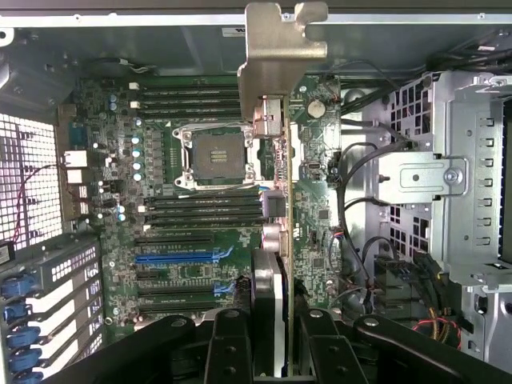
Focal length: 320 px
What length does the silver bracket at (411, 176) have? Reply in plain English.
End to end, the silver bracket at (411, 176) spans about 8.5 centimetres.

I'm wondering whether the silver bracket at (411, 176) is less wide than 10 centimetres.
yep

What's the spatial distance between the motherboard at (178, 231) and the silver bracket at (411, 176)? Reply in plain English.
Measured point to point, the motherboard at (178, 231) and the silver bracket at (411, 176) are 25.3 centimetres apart.

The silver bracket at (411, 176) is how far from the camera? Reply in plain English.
The range from the camera to the silver bracket at (411, 176) is 29.4 centimetres.

